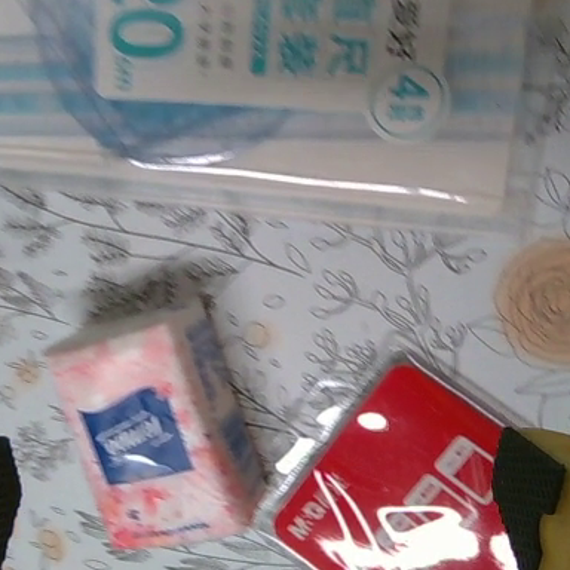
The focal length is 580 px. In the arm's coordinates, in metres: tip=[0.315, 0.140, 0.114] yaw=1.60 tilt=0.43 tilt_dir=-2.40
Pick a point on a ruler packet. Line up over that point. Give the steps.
Ruler packet: at (214, 63)
Spot straight below the gripper: (340, 313)
Gap right in the image ≈ -0.039 m
Gap up in the image ≈ 0.081 m
Image right, in the arm's axes = (cos(yaw), sin(yaw)) = (cos(1.60), sin(1.60)) = (-0.029, 1.000)
Image up, in the arm's axes = (-sin(yaw), cos(yaw)) = (-1.000, -0.029)
Move = gap right × image right + gap up × image up = -0.039 × (-0.029, 1.000) + 0.081 × (-1.000, -0.029) = (-0.080, -0.041) m
New position = tip + move = (0.315, 0.140) + (-0.080, -0.041) = (0.235, 0.099) m
Distance to move = √((-0.080)² + (-0.041)²) = 0.090 m
Lined up to begin with (within 0.02 m)? 0.090 ≥ 0.02, so no
